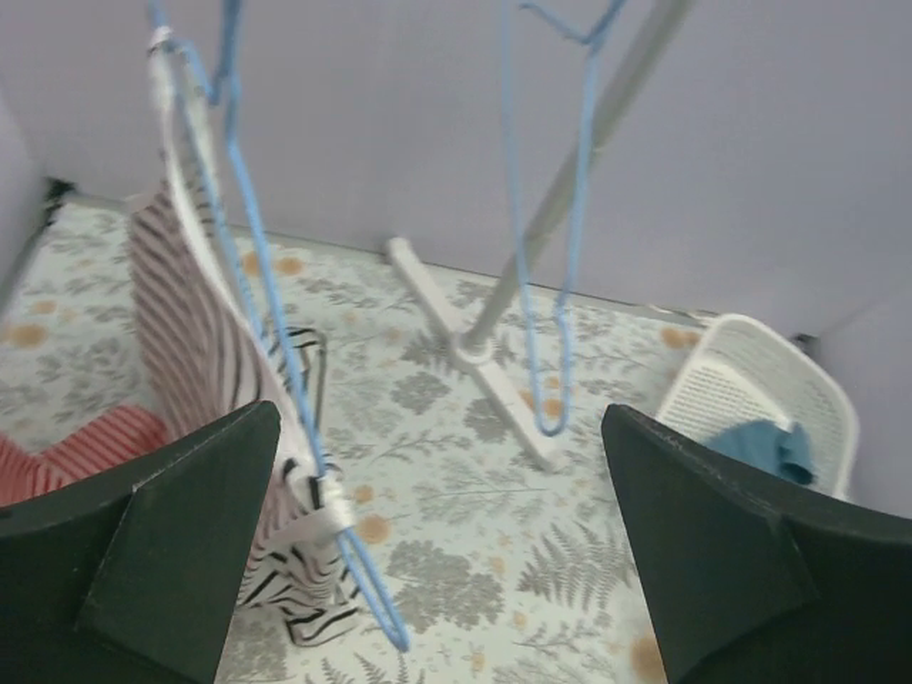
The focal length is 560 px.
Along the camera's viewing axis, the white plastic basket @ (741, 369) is 84.4 centimeters out.
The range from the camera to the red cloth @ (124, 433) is 55.0 centimeters.
